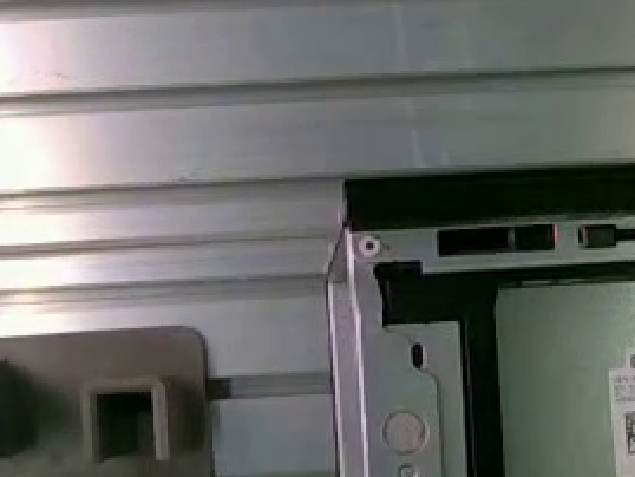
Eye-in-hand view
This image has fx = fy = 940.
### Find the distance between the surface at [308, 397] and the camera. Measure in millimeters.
That's 371 mm.

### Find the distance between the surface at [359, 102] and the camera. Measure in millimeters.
That's 387 mm.

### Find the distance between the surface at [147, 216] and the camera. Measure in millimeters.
That's 380 mm.

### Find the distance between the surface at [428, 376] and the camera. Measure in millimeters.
That's 203 mm.

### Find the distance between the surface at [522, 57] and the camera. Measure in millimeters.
That's 391 mm.

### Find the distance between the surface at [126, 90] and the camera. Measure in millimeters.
That's 387 mm.

